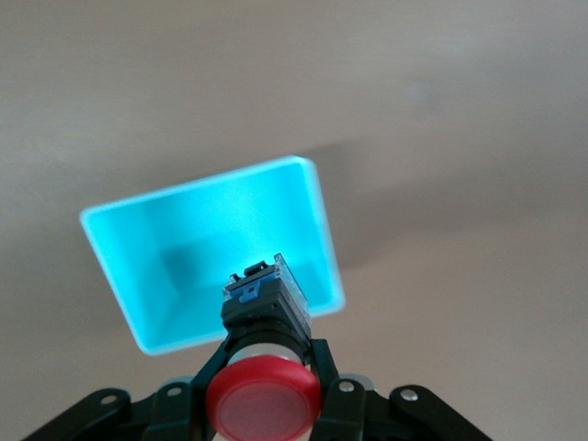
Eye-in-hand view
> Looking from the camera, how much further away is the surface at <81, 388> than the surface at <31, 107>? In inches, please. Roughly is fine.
Approximately 3 in.
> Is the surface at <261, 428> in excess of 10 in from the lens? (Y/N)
N.
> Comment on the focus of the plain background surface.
Soft, with little fine detail
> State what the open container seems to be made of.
Plastic, by the look of it
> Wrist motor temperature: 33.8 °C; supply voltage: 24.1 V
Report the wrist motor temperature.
33.8 °C
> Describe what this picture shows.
A bright blue, open rectangular container sits on a plain greyish-brown surface, with a black gripper and a round red button in the foreground.
